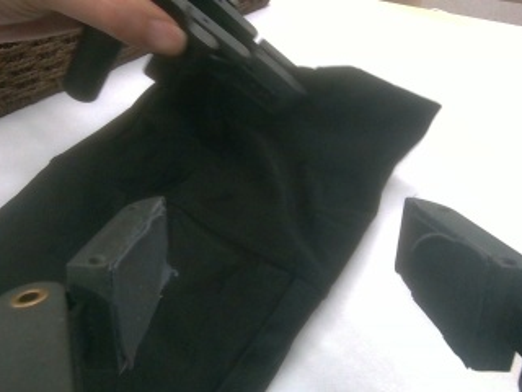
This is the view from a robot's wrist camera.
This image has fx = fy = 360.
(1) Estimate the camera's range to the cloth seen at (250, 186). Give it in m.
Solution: 0.244 meters.
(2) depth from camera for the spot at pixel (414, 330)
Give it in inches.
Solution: 6.4 inches.
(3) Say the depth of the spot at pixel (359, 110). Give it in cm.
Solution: 24.4 centimeters.
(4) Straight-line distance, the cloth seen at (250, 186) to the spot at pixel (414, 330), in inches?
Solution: 5.2 inches.
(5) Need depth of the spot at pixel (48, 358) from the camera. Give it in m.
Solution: 0.048 meters.
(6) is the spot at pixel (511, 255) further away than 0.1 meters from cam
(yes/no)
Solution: No.
